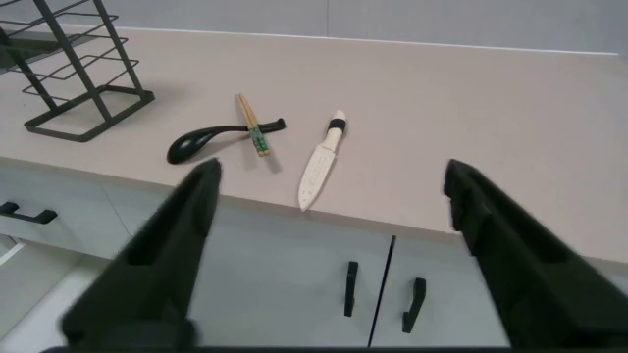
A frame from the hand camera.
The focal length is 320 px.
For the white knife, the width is 3.0 cm.
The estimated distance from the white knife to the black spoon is 15.4 cm.
